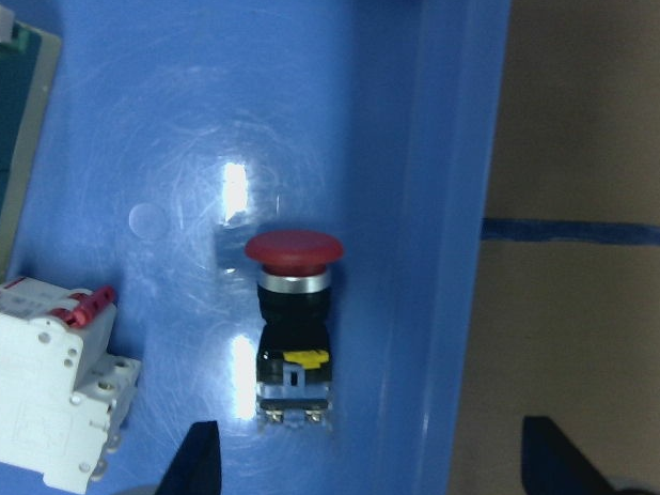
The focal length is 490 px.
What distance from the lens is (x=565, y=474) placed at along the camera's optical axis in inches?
4.65

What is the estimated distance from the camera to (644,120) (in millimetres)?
195

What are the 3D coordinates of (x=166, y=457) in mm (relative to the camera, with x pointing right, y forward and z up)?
(-72, 217, -92)

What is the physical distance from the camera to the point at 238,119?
183 mm

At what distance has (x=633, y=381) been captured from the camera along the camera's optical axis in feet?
0.73

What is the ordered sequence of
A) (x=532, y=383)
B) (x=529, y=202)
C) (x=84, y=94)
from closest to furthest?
(x=84, y=94)
(x=529, y=202)
(x=532, y=383)

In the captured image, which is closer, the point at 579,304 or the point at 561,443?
the point at 561,443

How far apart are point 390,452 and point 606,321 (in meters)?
0.11

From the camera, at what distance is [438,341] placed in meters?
0.19

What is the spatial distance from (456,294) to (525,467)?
6.4 centimetres

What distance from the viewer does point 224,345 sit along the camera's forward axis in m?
0.20

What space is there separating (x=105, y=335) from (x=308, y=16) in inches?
5.62

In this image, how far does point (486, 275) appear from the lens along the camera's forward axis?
0.677ft

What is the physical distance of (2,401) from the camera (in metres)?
0.17

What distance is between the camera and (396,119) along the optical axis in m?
0.19

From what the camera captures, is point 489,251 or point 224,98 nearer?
point 224,98

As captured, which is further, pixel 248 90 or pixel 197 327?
pixel 197 327

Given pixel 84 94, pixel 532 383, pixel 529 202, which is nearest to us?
pixel 84 94

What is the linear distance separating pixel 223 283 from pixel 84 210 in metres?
0.06

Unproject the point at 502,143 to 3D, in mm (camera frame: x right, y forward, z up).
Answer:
(67, 193, 41)

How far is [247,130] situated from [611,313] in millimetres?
173

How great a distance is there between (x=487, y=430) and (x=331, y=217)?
123mm

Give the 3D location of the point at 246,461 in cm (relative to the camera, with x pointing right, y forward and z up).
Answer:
(-3.7, 21.9, -9.5)
